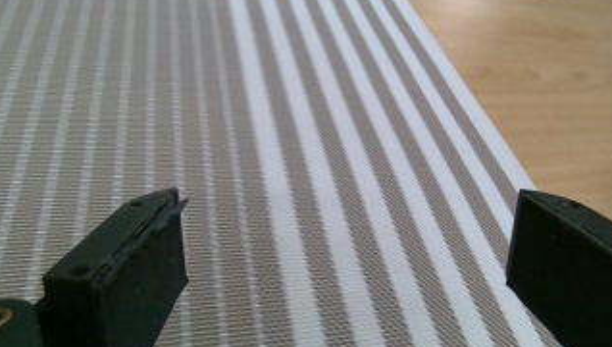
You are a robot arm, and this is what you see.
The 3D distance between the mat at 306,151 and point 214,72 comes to 7 centimetres.
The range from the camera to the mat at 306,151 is 21 centimetres.
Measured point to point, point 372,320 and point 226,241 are 7 centimetres apart.
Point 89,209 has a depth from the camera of 17 centimetres.
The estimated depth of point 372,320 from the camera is 16 centimetres.
